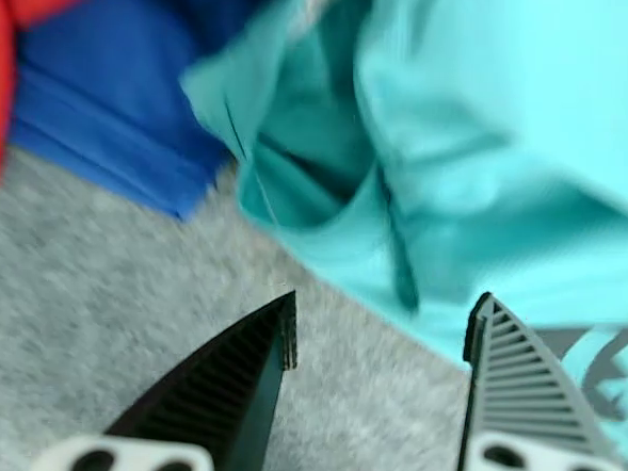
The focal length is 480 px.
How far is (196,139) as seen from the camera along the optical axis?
16.0 centimetres

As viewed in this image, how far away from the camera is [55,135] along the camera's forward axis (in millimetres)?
160

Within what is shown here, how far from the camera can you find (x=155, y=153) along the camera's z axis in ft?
0.524

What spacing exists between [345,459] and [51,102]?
0.164m

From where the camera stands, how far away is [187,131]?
0.159 meters

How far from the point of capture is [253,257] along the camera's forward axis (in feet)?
0.564

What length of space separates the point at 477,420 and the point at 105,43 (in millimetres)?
151

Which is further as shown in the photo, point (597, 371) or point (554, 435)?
point (597, 371)

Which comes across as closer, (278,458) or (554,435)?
(554,435)

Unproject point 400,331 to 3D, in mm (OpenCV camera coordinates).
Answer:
(31, 35, 176)

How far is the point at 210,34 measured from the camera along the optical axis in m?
0.153

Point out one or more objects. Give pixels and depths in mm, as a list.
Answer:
- blue shirt [119,95]: 158 mm

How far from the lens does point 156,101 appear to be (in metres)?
0.158

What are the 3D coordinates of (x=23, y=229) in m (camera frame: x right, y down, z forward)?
(-0.101, -0.002, 0.169)

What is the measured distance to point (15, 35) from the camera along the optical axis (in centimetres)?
14.9

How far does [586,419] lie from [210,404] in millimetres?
65
